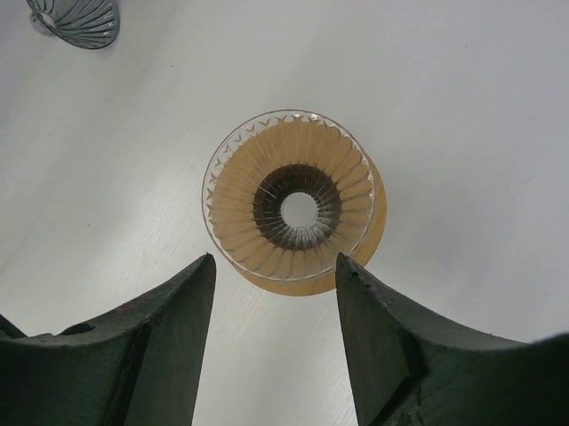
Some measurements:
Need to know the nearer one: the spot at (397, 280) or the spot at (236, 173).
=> the spot at (236, 173)
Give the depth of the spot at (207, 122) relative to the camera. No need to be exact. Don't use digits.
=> sixteen inches
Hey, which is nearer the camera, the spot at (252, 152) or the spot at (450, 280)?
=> the spot at (252, 152)
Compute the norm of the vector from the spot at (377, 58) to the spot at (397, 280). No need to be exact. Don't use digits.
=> ten inches
